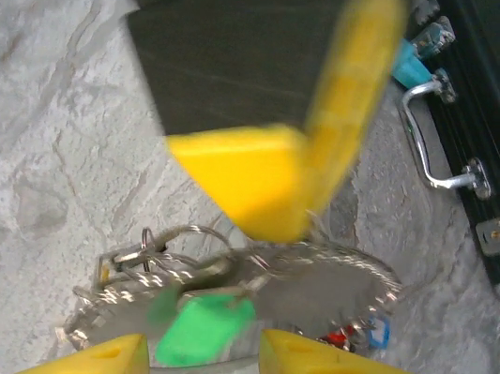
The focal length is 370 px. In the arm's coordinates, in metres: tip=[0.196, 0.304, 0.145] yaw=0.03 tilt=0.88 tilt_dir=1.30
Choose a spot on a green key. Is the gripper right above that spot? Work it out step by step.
Green key: at (202, 328)
Going straight down, the gripper lands at: (186, 351)
Offset right in the picture: about 0.003 m
Offset up in the picture: about 0.006 m
Picture right, in the arm's axes = (cos(yaw), sin(yaw)) = (cos(0.03), sin(0.03)) = (1.000, 0.030)
Picture up, in the arm's axes = (-sin(yaw), cos(yaw)) = (-0.030, 1.000)
Move = offset right * picture right + offset up * picture up = 0.003 * (1.000, 0.030) + 0.006 * (-0.030, 1.000) = (0.003, 0.006) m
New position = tip + move = (0.196, 0.304) + (0.003, 0.006) = (0.199, 0.310) m
Length of the move = sqrt(0.003^2 + 0.006^2) = 0.007 m
Lined up (within 0.02 m)? 0.007 < 0.02, so yes
